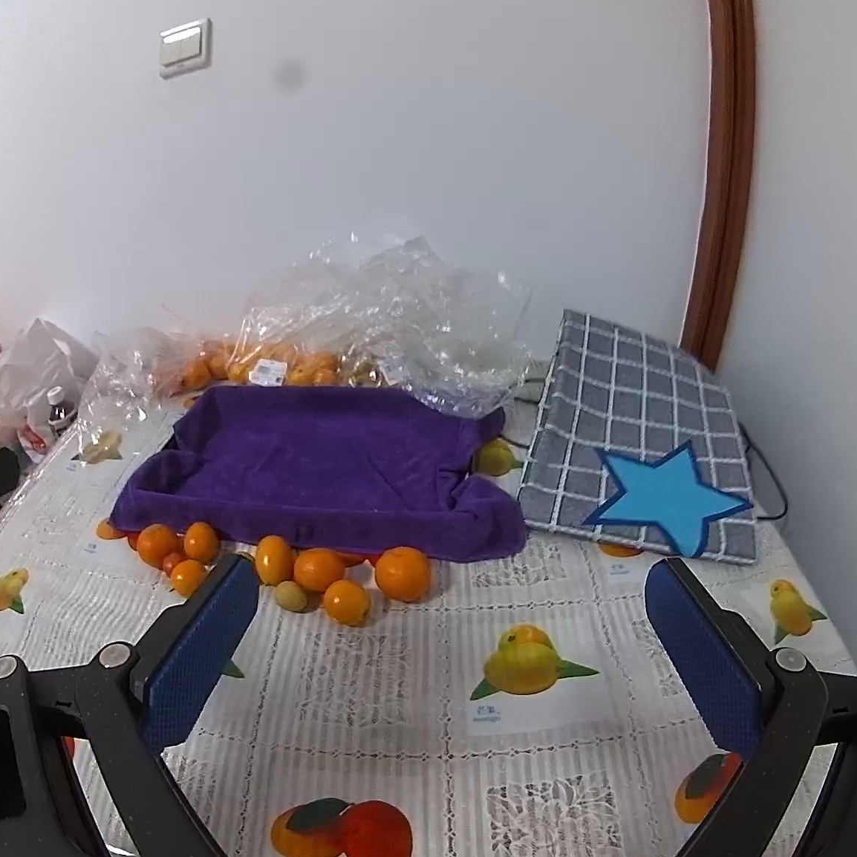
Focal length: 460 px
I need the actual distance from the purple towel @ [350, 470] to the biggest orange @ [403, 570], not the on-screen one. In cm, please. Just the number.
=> 16.2
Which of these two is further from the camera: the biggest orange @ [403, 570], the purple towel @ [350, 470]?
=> purple towel
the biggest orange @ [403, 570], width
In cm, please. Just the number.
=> 4.2
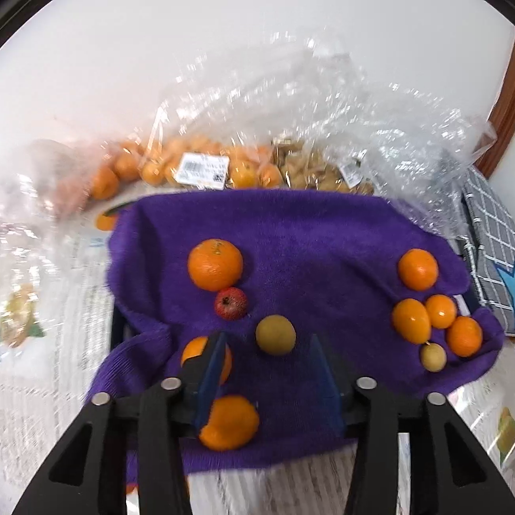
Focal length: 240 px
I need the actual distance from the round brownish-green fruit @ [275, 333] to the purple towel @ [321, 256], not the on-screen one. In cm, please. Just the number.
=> 10.0
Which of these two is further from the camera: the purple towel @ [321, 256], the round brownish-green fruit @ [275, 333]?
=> purple towel
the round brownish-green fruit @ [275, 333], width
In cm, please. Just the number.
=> 2.7
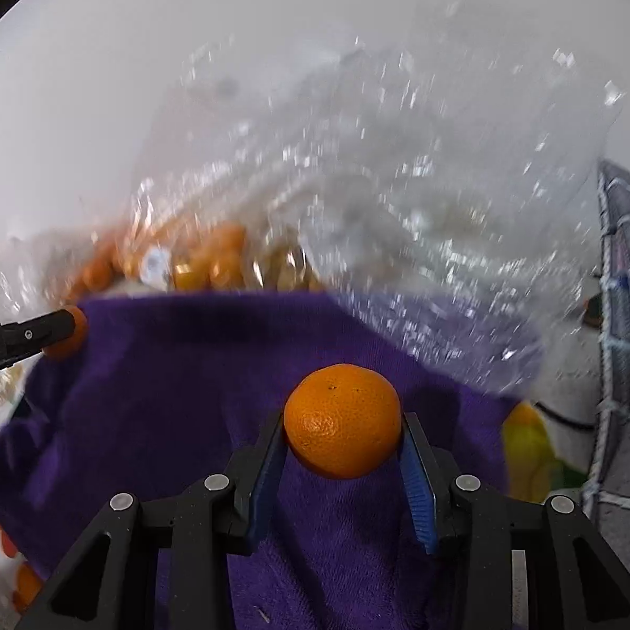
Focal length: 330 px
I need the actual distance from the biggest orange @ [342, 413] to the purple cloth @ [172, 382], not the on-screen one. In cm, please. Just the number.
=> 15.0
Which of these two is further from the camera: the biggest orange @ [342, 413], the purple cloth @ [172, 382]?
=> purple cloth
